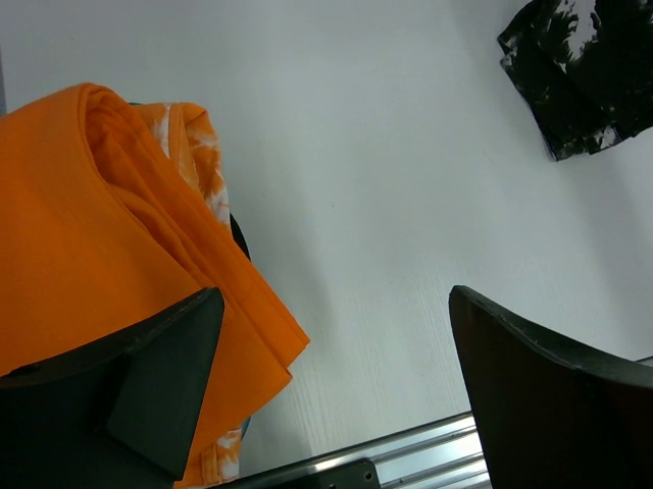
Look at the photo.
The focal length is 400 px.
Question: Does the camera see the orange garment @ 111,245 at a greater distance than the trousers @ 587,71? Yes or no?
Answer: No

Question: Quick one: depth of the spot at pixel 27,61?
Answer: 0.472 meters

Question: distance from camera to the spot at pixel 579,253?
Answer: 0.523 meters

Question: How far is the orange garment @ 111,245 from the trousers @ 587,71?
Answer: 0.556 meters

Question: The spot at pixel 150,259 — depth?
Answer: 0.275 meters

